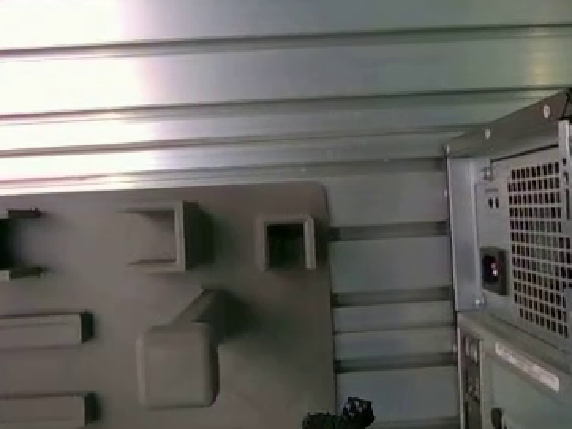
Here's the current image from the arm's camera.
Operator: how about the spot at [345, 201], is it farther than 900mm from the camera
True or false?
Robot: False.
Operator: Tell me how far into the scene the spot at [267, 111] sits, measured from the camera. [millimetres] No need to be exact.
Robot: 380mm.
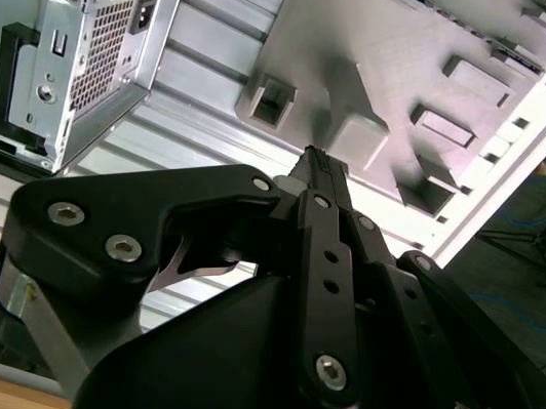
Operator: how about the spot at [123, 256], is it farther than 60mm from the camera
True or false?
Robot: True.
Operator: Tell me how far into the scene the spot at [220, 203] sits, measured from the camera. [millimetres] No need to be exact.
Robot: 103mm.
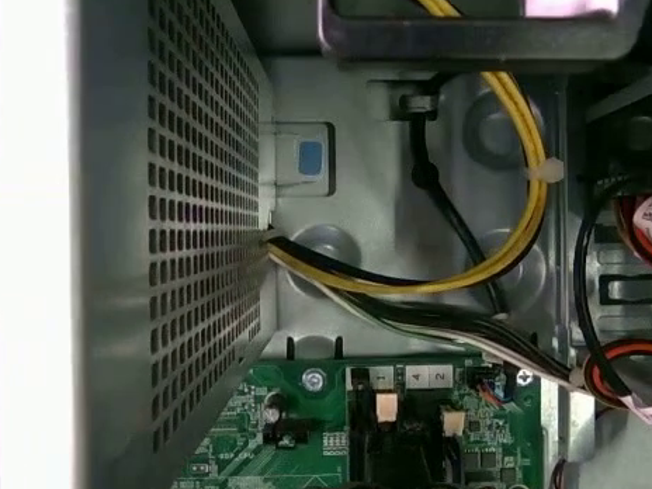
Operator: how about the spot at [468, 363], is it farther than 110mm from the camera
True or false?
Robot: True.
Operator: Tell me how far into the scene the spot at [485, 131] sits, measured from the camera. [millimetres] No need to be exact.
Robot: 200mm.
